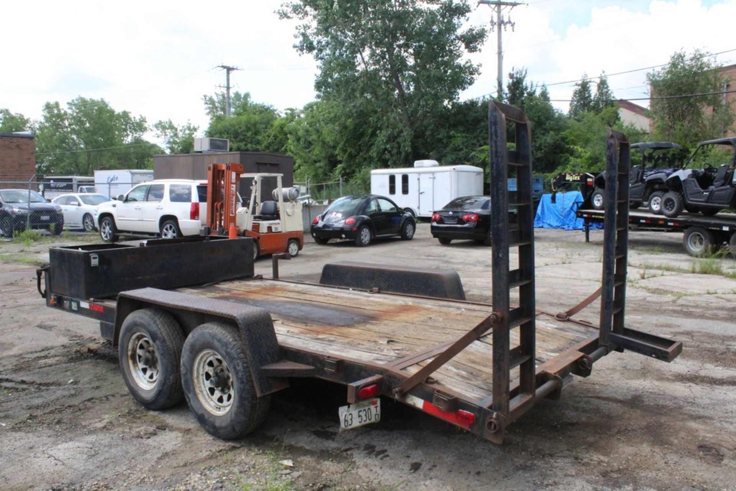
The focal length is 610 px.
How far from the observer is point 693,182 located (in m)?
15.0

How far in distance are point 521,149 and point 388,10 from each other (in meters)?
27.6

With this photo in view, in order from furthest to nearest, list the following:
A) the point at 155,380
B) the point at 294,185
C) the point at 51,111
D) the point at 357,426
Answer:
the point at 51,111
the point at 294,185
the point at 155,380
the point at 357,426

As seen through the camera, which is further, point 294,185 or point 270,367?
point 294,185

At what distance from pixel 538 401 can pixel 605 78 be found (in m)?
65.3

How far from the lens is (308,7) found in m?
30.5

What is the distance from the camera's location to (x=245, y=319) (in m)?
3.80

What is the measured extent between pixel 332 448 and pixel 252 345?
87 centimetres

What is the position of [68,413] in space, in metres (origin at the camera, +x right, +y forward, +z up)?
(-2.26, 4.61, -1.27)

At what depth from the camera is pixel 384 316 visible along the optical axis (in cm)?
495

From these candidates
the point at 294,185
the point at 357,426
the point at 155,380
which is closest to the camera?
the point at 357,426

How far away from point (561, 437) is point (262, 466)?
1961 millimetres

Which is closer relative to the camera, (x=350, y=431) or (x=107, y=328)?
(x=350, y=431)

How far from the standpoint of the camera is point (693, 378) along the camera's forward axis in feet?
17.5

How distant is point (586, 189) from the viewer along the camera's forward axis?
1855 cm

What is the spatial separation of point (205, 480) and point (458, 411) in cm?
154

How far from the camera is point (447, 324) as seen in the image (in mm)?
4680

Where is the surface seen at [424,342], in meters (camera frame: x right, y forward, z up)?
(0.38, 4.14, -0.66)

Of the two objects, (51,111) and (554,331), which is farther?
(51,111)

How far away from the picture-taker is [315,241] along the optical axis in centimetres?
1827

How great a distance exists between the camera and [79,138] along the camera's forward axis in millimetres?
75562

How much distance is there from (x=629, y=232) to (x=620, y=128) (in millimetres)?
13068

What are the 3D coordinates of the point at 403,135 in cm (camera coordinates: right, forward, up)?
(177, 3072, 554)
